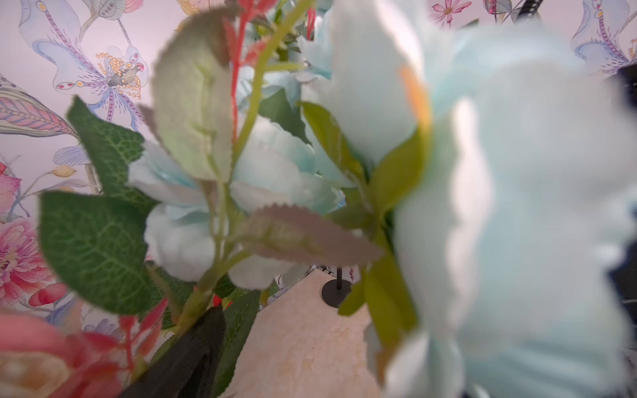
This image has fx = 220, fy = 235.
Q: For this image, is the camera closer to the surface at (314, 375) or not, when compared with the surface at (328, 329)? Answer in JSON.
A: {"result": true}
Q: Camera distance of the surface at (72, 37) in cm? Answer in JSON.
A: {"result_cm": 32.7}
Q: Check: the surface at (327, 301) nearer than 30 centimeters to camera? Answer in JSON.
A: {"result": false}
Q: how far away is the surface at (218, 345) from the camera in this shot
Answer in cm. Answer in JSON.
A: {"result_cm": 9.1}
Q: What distance separates the surface at (140, 63) from the camera in cm? Answer in JSON.
A: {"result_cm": 39.0}
Q: How far is the surface at (571, 14) from where the picture was taken in cm? Answer in JSON.
A: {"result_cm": 40.7}
Q: Determine the distance from the surface at (140, 63) to the surface at (218, 345). Answer in cm. Answer in JSON.
A: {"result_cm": 48.4}
